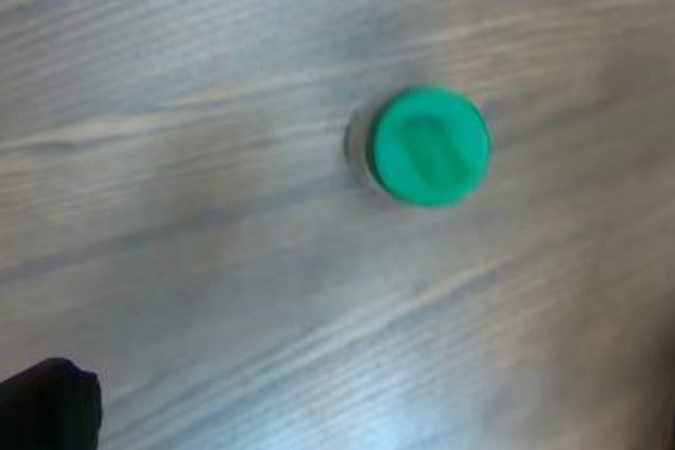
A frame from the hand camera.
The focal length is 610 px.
Say whether the arm needs to shift left or right to align with the green lid. Tell me briefly.
From the hand's current position, the green lid is to the right.

Would the green lid remain out ahead of the end effector after it moves 300 millimetres forward? True or false?
false

